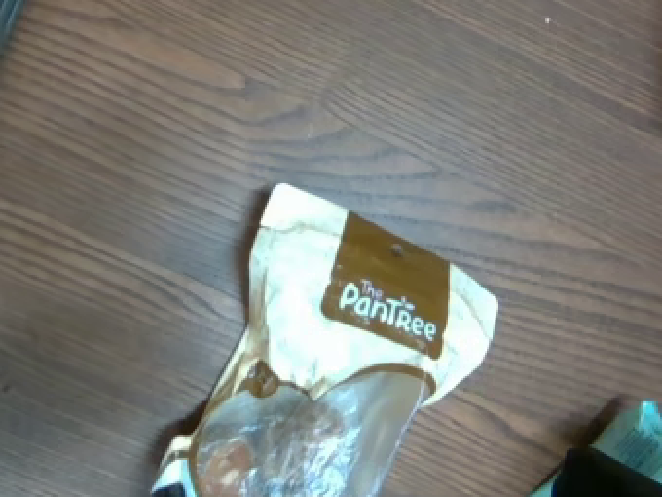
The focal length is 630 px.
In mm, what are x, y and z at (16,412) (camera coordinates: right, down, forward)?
(-175, 92, 332)

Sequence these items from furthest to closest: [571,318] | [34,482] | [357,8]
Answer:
[571,318] → [357,8] → [34,482]

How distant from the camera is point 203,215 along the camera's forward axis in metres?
0.364

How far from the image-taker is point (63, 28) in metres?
0.347

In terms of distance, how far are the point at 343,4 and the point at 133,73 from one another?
0.444 ft

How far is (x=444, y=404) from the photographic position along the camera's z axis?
39.8 cm

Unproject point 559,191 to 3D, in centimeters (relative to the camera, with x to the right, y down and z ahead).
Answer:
(14.4, -3.6, 42.4)

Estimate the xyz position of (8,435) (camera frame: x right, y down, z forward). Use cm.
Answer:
(-17.9, 10.4, 33.1)

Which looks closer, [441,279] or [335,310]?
[335,310]

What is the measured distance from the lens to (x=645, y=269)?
1.436 ft

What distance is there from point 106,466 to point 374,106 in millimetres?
265

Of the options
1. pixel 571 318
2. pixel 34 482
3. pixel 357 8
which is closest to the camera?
pixel 34 482

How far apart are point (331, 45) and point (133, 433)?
0.258 metres

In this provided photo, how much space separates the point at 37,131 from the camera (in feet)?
1.119

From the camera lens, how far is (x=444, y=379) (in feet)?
1.161

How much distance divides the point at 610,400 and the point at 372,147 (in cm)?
22.3

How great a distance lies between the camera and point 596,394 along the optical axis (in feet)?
1.395

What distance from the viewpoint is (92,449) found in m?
0.342

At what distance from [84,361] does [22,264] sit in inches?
2.57

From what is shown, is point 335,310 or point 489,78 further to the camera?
point 489,78

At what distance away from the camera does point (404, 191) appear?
0.397m

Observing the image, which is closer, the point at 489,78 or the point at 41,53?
the point at 41,53

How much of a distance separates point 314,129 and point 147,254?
0.125 metres
